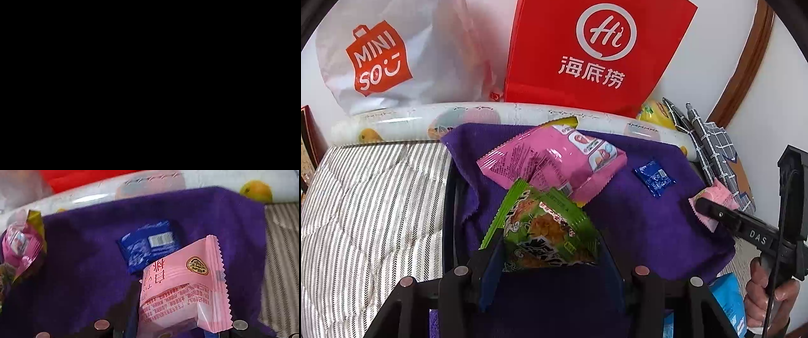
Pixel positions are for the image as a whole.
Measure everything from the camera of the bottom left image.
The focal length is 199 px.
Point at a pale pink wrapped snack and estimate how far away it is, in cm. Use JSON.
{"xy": [182, 288], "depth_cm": 8.7}
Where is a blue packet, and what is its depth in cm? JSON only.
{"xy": [149, 244], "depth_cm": 18.8}
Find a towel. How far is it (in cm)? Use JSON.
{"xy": [86, 276], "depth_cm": 19.7}
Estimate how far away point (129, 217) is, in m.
0.217
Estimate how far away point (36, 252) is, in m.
0.185
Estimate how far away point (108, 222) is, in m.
0.225
